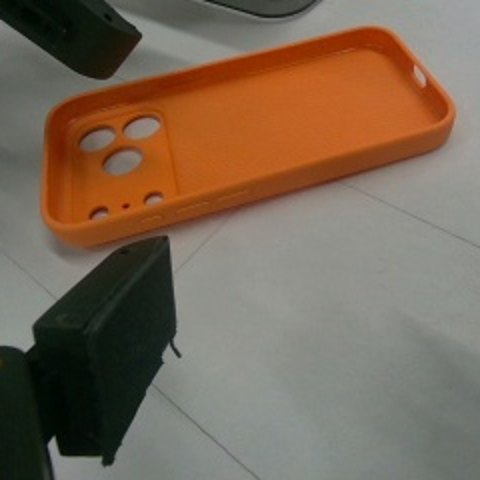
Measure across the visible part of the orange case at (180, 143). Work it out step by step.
Real size ≈ 15.7 cm
Opposite edges: (42, 182), (429, 75)
Size in pixels = √((429 - 42)² + (182 - 75)²) = 402 px
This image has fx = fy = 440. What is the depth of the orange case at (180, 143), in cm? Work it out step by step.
Depth = focal length · real size / size in pixels = 440 · 15.7 / 402 = 17.2 cm
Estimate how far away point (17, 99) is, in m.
0.211
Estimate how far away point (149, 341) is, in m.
0.084
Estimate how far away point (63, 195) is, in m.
0.164
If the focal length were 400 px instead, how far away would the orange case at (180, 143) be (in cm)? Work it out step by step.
Depth = focal length · real size / size in pixels = 400 · 15.7 / 402 = 15.6 cm
